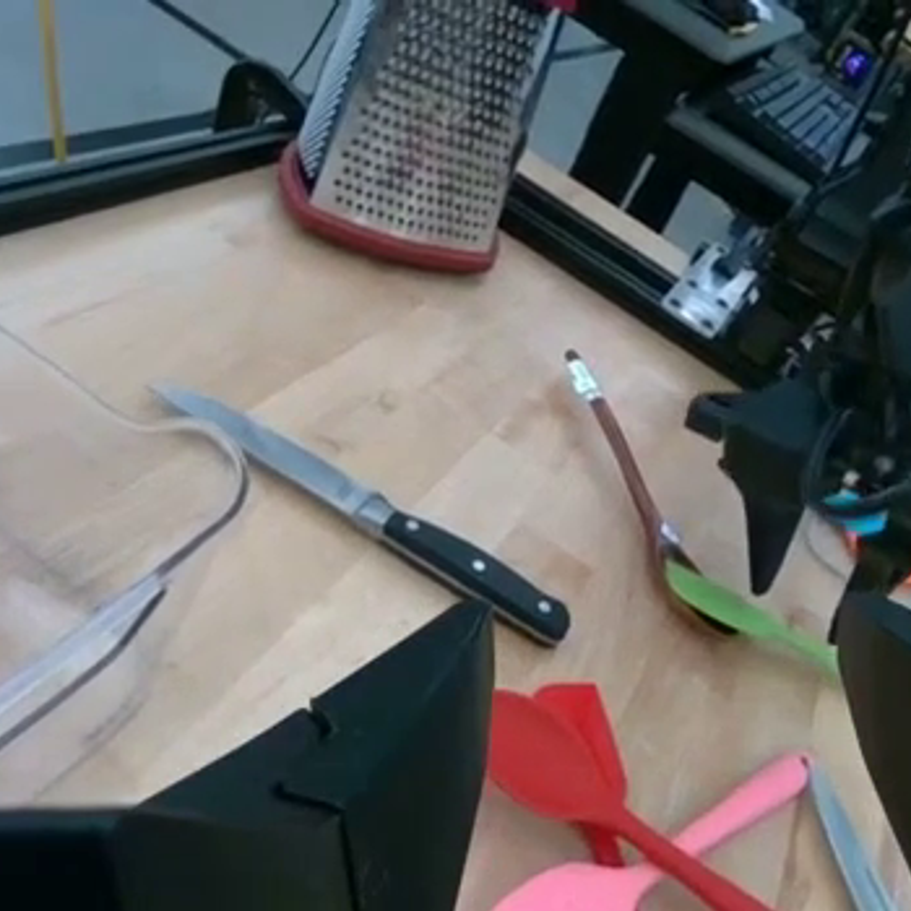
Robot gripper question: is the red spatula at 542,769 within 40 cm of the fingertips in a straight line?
Yep.

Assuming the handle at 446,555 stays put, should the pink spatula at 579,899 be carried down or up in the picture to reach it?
up

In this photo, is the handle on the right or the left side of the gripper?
left

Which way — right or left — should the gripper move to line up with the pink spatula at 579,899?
left

